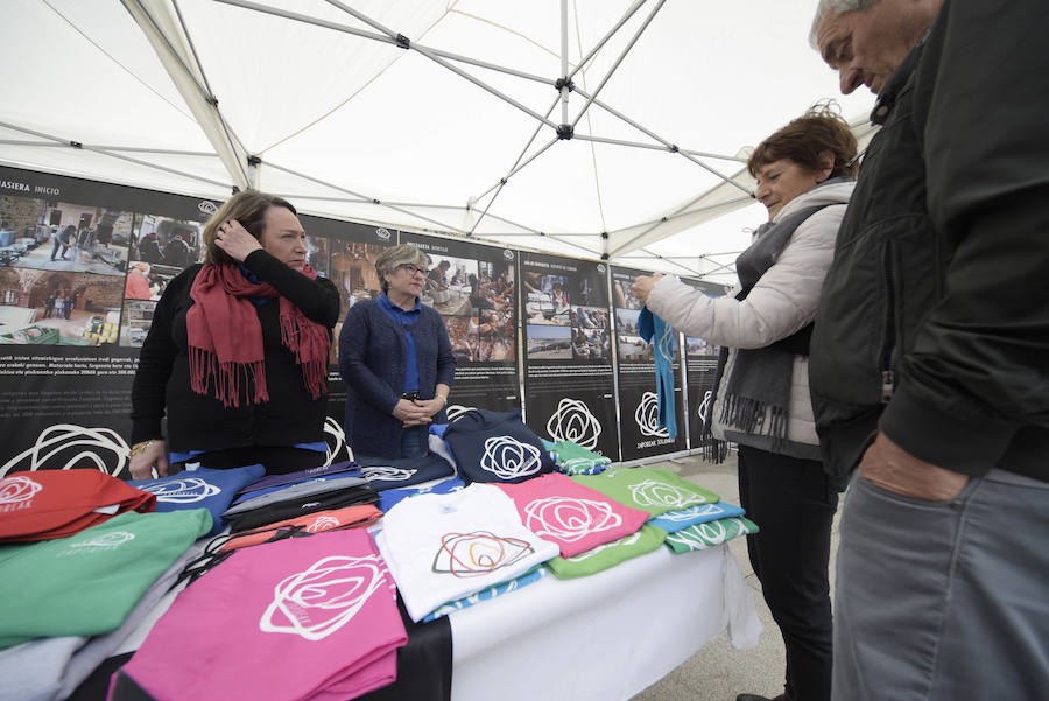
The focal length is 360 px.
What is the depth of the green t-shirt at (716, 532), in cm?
86.6
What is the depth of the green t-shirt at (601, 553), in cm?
73.8
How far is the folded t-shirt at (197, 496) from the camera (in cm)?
93.7
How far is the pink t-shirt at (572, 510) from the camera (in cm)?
85.3
